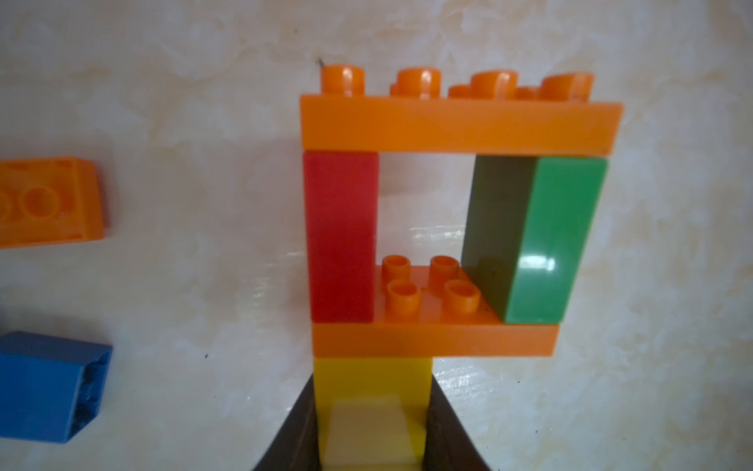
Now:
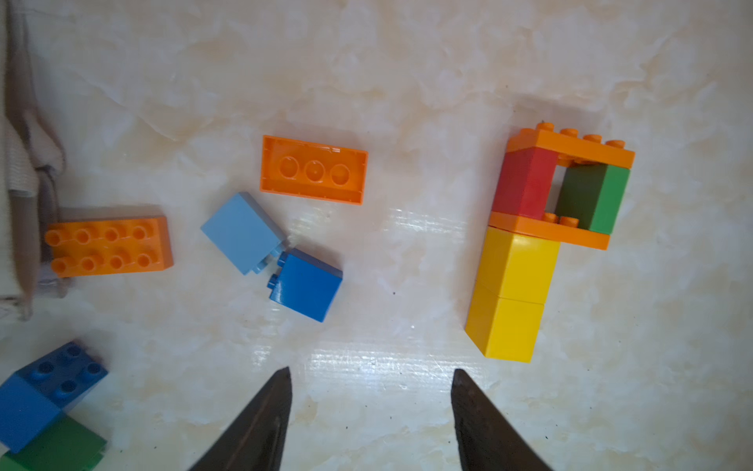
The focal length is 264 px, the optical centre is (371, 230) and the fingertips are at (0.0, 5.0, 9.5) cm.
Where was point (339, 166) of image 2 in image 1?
[34, 190]
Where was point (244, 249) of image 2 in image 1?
out of view
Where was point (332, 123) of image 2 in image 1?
[35, 128]
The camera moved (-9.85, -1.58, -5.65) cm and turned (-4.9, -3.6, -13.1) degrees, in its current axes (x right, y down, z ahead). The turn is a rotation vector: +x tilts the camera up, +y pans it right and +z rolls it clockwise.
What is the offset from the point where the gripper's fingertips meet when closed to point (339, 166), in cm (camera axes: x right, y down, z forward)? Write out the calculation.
Same point in image 1: (34, 190)
Lens distortion: small
Without the rotation = (34, 190) rotated by (4.9, 3.6, 13.1) degrees = (85, 100)
Parallax in x = 85 - 339 = -254 px
Pixels from centre = 85 - 371 = -286 px
Depth = (focal length × move right - pixels from centre × move ahead) / parallax = (264 × (-9.85) - (-286) × (-5.65)) / (-254) = (-2600.4 - 1615.9) / (-254) = -4216.3 / (-254) = 16.6 cm
Right of the camera ≈ -2.0 cm
Down from the camera ≈ -3.8 cm
From the fingertips = (right, down, depth) - fingertips = (-2.0, -3.8, 16.6) - (0.0, 5.0, 9.5) = (-2.0, -8.8, 7.1) cm
Is that point where the fingertips would close? no
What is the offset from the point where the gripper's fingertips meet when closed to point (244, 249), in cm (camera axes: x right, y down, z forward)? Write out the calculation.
Same point in image 1: out of view, so can't triangulate
Depth ≈ 16.5 cm
Right of the camera = (x - centre x) × depth / focal length = (244 - 371) × 16.5 / 264 = -7.9 cm
Down from the camera = (y - centre y) × depth / focal length = (249 - 230) × 16.5 / 264 = 1.2 cm
From the fingertips = (right, down, depth) - fingertips = (-7.9, 1.2, 16.5) - (0.0, 5.0, 9.5) = (-7.9, -3.8, 7.0) cm
Is that point where the fingertips would close? no
